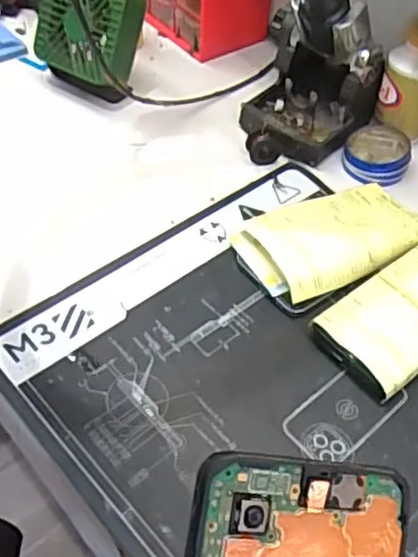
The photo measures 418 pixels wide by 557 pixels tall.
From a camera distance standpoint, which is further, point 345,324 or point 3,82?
point 3,82

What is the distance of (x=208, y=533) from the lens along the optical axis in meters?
0.181

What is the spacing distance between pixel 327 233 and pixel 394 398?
0.478ft

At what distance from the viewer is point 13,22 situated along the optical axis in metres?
0.718

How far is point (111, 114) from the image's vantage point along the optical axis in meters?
0.639

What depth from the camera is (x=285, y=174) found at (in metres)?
0.596

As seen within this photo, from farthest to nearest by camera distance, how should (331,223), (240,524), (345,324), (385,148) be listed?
(385,148) → (331,223) → (345,324) → (240,524)

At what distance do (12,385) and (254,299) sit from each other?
188mm

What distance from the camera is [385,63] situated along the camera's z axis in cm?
59.5

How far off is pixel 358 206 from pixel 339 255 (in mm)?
75

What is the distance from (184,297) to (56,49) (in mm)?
300

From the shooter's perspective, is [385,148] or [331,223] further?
[385,148]

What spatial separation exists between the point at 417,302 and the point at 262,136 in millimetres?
213

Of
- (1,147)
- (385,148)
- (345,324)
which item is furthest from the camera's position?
(1,147)

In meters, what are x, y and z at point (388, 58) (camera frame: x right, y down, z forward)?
(0.166, -0.204, 0.584)

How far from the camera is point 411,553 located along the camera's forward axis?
0.379 m

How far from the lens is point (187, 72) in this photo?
2.259 ft

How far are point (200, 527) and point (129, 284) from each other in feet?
1.099

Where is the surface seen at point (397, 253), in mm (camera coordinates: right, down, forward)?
(154, -20, 516)

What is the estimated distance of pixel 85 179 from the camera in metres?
0.685

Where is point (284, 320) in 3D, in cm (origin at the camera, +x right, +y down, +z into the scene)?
(5.8, 3.2, 48.5)

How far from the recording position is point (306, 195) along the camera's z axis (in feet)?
1.891

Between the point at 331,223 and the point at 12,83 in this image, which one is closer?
the point at 331,223
